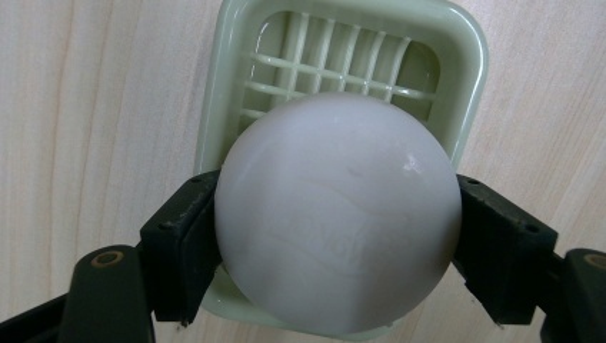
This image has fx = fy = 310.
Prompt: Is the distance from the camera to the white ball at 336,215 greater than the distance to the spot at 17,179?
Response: no

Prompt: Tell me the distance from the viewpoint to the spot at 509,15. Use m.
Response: 0.120 meters

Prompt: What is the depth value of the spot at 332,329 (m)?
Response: 0.078 meters

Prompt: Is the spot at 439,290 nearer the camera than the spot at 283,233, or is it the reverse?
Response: the spot at 283,233

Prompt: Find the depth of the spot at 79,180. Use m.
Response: 0.136 meters

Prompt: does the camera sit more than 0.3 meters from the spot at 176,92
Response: no

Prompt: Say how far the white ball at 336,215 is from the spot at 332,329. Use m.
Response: 0.031 meters

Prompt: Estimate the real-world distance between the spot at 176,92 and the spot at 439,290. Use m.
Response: 0.150 meters

